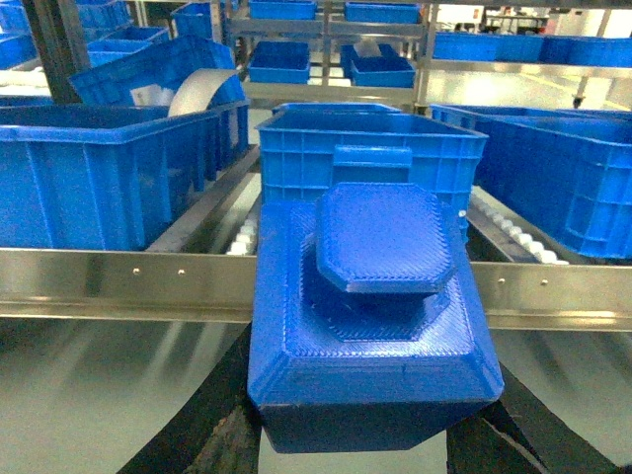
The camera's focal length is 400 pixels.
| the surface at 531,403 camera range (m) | 0.069 |
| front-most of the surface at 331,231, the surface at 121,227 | surface at 331,231 |
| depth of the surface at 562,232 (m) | 0.610 |
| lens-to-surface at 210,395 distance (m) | 0.067 |
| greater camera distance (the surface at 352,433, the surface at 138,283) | surface at 138,283 |
